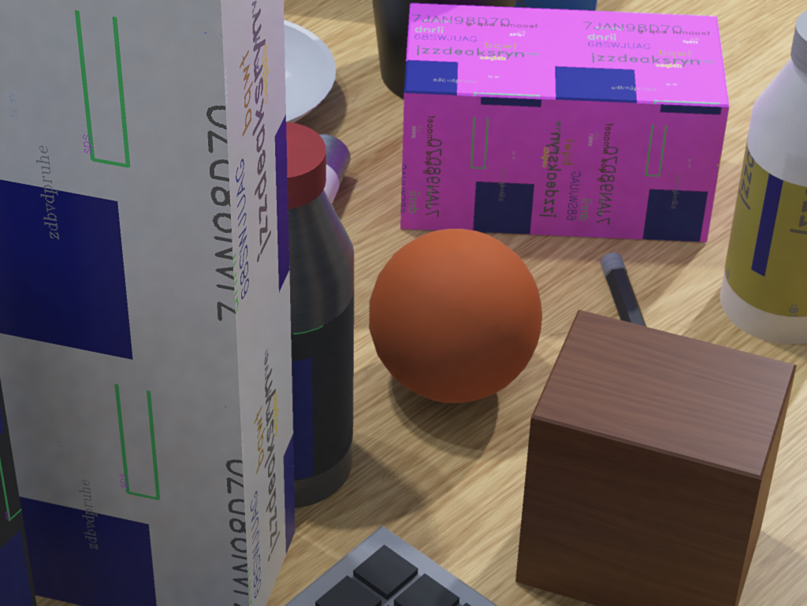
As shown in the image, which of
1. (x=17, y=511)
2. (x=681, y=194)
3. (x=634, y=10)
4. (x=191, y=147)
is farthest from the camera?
(x=634, y=10)

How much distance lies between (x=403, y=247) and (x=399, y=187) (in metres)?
0.121

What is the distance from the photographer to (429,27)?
2.723 ft

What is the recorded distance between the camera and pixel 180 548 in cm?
65.3

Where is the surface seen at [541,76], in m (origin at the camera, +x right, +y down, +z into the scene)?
(0.056, -0.093, 0.806)

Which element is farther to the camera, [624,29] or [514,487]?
[624,29]

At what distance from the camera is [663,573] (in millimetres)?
671

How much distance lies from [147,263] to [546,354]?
0.258m

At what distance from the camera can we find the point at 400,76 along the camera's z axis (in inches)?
35.63

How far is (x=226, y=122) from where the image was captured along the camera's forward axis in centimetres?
52.8

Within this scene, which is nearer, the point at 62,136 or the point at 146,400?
the point at 62,136

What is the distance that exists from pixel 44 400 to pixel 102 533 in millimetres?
60

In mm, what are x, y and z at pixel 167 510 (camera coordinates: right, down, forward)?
(-77, 68, 642)

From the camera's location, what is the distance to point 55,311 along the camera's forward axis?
1.947ft

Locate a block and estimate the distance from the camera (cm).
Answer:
(649, 467), 64.1 cm

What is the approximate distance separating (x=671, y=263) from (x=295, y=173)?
0.814ft

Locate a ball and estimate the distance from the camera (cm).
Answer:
[455,316], 72.2 cm

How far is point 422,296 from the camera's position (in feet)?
2.382

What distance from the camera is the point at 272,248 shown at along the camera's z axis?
0.604 metres
